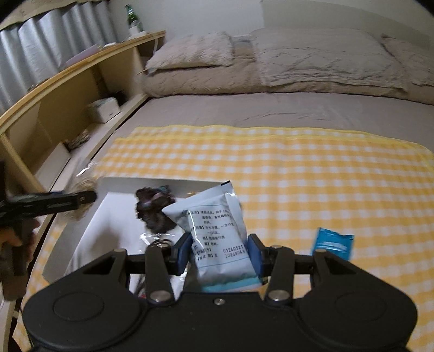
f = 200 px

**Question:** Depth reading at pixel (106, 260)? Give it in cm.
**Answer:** In this image, the depth of pixel (106, 260) is roughly 7.5 cm.

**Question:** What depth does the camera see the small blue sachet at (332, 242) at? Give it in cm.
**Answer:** The estimated depth of the small blue sachet at (332, 242) from the camera is 26.8 cm.

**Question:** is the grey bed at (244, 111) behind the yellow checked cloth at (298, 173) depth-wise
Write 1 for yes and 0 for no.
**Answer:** 1

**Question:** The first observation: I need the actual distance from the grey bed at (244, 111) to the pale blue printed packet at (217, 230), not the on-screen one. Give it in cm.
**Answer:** Measured point to point, the grey bed at (244, 111) and the pale blue printed packet at (217, 230) are 57.8 cm apart.

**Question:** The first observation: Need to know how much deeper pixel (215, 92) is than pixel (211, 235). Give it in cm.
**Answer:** From the camera, pixel (215, 92) is more distant than pixel (211, 235) by 61.6 cm.

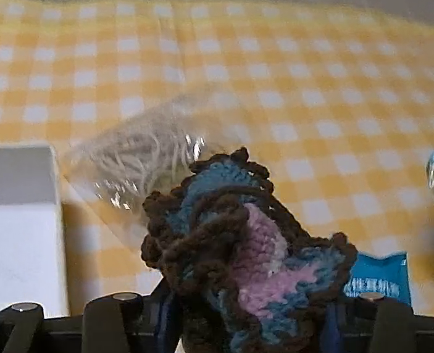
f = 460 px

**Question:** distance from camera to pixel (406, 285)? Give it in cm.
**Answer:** Pixel (406, 285) has a depth from the camera of 25.9 cm.

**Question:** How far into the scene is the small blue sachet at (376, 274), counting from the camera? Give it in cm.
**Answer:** The z-distance from the camera to the small blue sachet at (376, 274) is 26.0 cm.

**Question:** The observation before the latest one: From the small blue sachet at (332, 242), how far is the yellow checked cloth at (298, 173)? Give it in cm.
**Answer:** The yellow checked cloth at (298, 173) lies at a distance from the small blue sachet at (332, 242) of about 17.6 cm.

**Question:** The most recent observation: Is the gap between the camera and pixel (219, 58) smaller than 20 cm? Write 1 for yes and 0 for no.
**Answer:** 0

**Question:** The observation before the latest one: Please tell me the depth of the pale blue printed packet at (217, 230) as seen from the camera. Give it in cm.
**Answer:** The pale blue printed packet at (217, 230) is at a depth of 12.7 cm.

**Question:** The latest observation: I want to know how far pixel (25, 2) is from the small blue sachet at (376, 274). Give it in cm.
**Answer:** The Euclidean distance from pixel (25, 2) to the small blue sachet at (376, 274) measures 41.7 cm.

